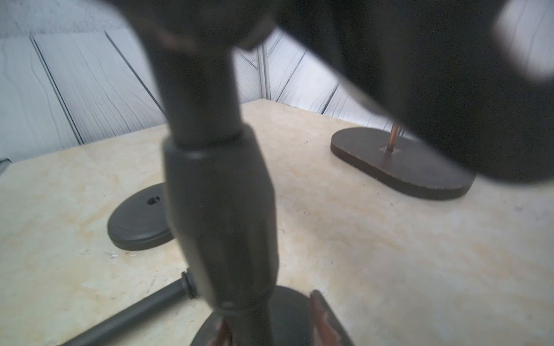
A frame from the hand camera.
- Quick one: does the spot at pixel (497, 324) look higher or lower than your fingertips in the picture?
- In the picture, the spot at pixel (497, 324) appears lower than the fingertips.
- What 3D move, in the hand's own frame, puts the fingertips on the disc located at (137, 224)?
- The hand-frame displacement from the fingertips to the disc located at (137, 224) is 16.0 centimeters to the left, 5.2 centimeters down and 11.9 centimeters forward.
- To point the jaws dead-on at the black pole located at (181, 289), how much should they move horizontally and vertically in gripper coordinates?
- Move 7.8 centimeters to the left and 5.8 centimeters down.
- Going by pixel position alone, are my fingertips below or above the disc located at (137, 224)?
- In the image, the fingertips are below the disc located at (137, 224).
